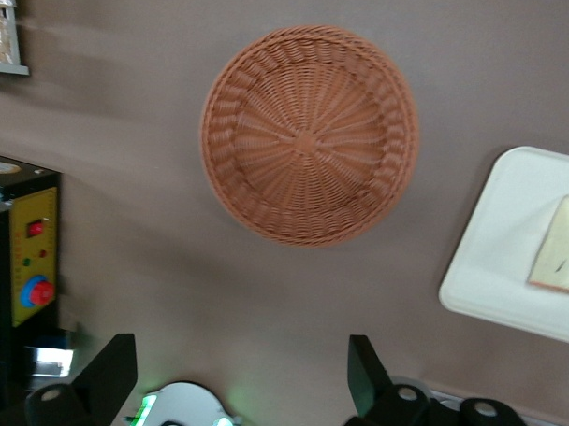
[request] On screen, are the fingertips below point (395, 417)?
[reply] No.
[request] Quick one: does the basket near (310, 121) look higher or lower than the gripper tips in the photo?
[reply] Higher.
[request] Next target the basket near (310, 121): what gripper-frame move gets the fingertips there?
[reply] Right by 3 in, up by 5 in, forward by 15 in.
